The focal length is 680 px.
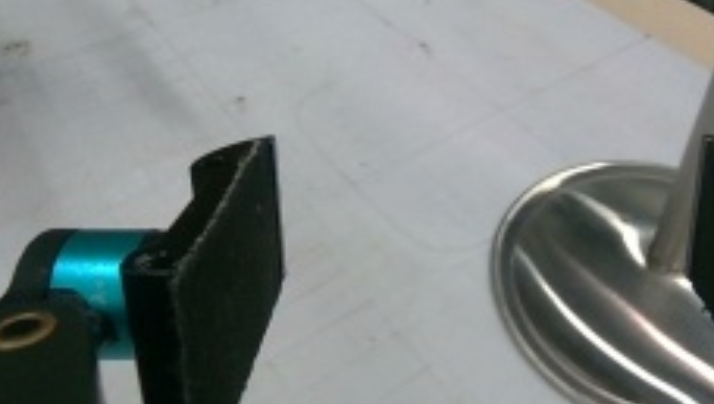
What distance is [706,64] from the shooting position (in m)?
0.404

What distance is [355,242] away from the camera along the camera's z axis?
1.040 feet

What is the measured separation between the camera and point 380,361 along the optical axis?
274mm

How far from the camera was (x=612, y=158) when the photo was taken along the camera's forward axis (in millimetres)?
347

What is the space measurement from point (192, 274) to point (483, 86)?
0.343m

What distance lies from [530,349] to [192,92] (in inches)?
9.56

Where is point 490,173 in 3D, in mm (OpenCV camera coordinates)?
(68, -15, 344)

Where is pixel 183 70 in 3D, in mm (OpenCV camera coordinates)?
(-104, -80, 418)

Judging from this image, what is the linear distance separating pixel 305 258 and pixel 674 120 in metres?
0.219

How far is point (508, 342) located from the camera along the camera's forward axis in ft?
0.907

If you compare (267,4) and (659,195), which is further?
(267,4)

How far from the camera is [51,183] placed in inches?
13.96

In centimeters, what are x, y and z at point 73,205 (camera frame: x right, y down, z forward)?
(-13.6, 0.1, 34.3)

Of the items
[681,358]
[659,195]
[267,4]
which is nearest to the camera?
[681,358]

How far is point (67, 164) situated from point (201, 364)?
12.58 inches

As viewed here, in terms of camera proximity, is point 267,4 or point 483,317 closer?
point 483,317

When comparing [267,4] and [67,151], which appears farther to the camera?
[267,4]

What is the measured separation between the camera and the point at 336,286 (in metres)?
0.301

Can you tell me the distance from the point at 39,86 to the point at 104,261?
37.8cm

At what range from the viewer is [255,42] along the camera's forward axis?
43.5 cm

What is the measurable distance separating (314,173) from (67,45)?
203 mm

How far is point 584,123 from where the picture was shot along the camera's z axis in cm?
36.6

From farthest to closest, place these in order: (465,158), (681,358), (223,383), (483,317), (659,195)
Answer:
(465,158)
(659,195)
(483,317)
(681,358)
(223,383)
